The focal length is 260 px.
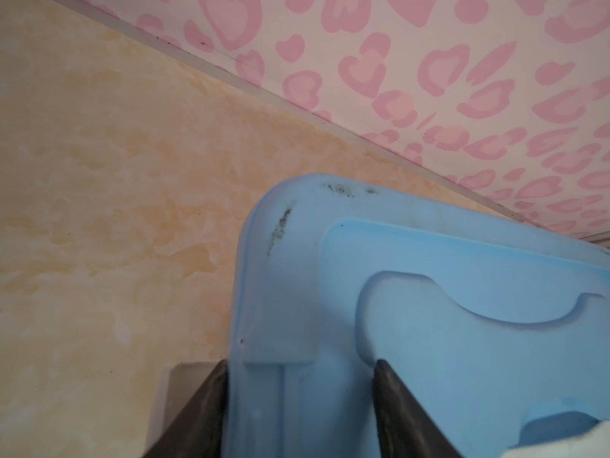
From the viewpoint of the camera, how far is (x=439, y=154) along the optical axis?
0.46 meters

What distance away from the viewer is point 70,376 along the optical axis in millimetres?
186

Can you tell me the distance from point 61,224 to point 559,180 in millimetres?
732

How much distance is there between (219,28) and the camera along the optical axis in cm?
31.1

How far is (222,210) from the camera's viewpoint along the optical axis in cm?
27.4

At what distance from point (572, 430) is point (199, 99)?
396 millimetres

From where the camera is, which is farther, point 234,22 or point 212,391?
point 234,22

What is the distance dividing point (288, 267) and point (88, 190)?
9.47 inches

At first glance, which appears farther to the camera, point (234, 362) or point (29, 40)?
point (29, 40)

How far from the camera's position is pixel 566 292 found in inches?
6.78

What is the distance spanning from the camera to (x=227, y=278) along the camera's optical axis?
0.26 meters

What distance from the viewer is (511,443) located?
0.11 m

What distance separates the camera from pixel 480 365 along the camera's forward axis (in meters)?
0.12

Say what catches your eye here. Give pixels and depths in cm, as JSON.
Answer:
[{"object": "blue lid", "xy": [479, 357], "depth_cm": 11.9}]

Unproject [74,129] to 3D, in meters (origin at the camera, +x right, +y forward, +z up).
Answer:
(-0.217, 0.237, 0.087)

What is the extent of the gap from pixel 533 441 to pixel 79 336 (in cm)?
29.0

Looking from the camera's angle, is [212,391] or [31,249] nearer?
[212,391]

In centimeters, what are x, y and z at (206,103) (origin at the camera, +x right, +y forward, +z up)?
(-11.9, 30.7, 14.2)
